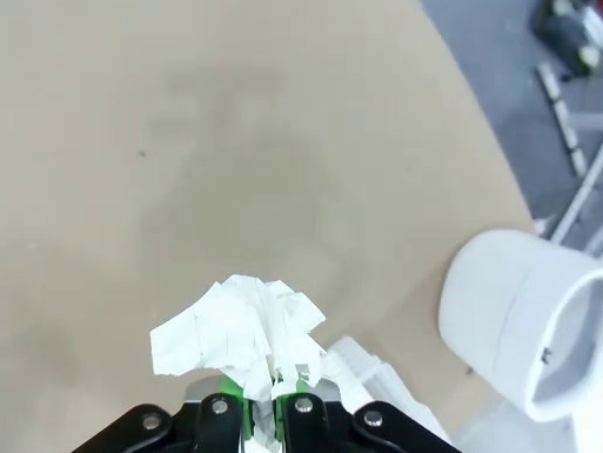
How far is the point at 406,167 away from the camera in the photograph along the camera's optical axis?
1.151ft

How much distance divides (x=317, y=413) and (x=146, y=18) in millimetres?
289

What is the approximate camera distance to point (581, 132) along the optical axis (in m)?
1.518

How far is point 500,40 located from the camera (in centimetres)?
134.0

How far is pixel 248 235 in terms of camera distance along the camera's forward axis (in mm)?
329

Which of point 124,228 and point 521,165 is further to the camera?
point 521,165

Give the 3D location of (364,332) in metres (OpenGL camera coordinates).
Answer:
(0.058, -0.095, -0.376)

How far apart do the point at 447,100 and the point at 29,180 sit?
0.346 meters

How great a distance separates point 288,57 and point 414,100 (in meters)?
0.111

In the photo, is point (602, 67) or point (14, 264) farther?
point (602, 67)

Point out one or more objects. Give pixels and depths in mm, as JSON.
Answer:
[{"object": "tan table", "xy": [132, 153], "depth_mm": 291}, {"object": "white bin", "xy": [524, 322], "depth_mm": 277}]

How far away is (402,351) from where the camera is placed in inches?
15.46

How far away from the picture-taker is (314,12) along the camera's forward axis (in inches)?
11.91

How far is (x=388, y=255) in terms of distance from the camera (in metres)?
0.364

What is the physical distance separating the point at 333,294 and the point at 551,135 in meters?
1.548

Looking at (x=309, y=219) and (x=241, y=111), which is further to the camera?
(x=309, y=219)

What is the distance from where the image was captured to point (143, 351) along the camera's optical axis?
0.326 metres

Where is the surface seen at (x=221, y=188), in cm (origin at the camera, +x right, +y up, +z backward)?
(-6.0, 2.8, -31.5)
